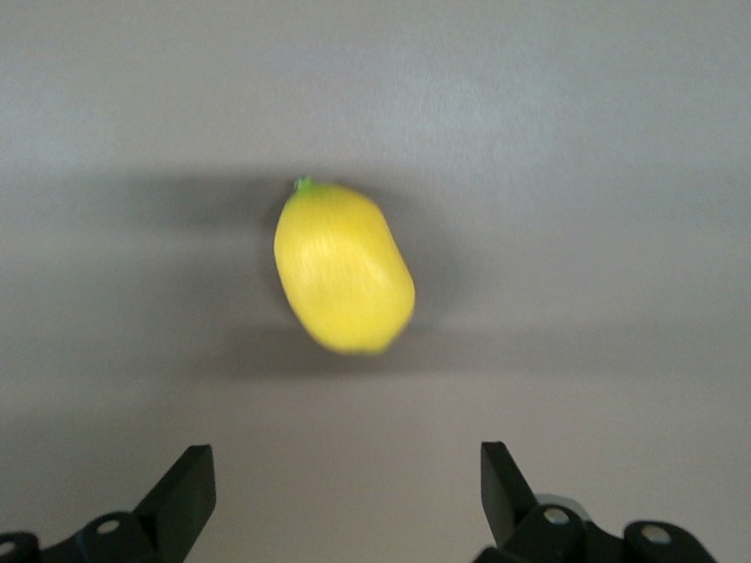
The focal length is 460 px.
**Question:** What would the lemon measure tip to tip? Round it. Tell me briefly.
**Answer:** 10 cm, roughly.

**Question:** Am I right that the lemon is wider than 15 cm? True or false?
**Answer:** false

